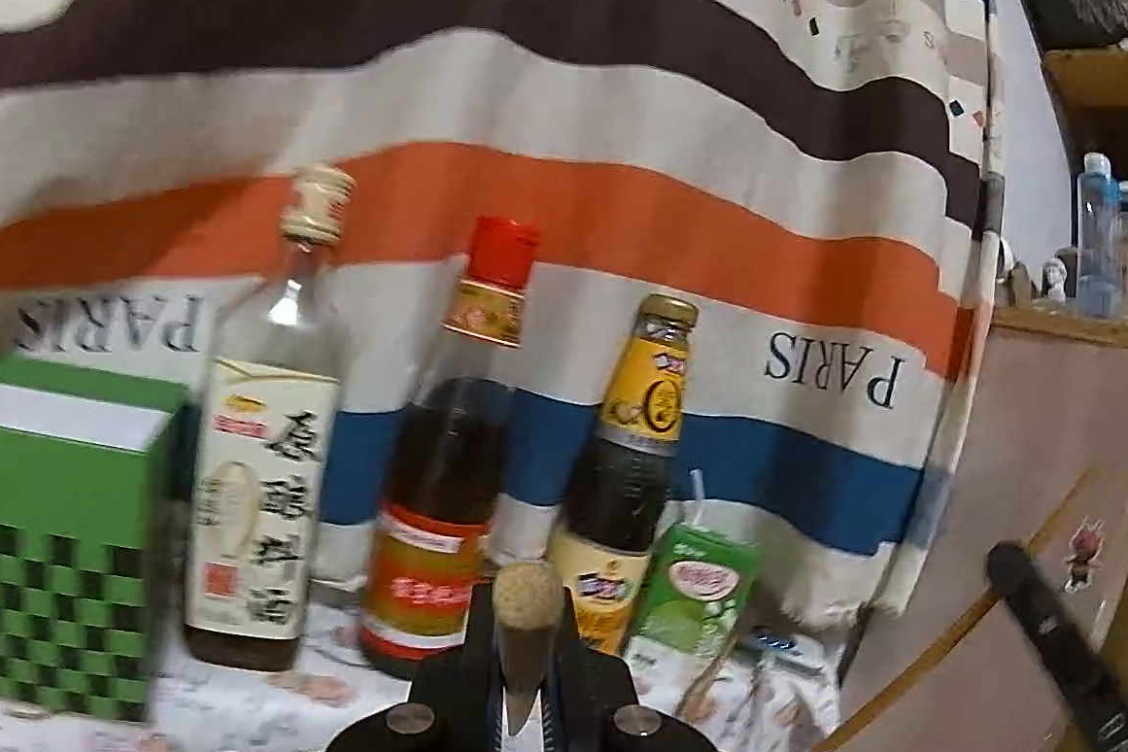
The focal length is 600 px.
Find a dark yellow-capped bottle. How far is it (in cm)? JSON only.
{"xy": [633, 460], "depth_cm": 32.9}
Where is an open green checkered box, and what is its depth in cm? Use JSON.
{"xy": [2, 539], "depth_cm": 16.8}
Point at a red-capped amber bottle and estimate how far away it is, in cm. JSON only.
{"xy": [449, 479], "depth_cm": 30.2}
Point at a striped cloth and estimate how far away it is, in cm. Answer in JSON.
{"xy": [420, 90], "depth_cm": 26.7}
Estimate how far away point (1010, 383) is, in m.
0.34
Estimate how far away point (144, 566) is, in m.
0.20
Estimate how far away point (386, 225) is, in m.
0.28
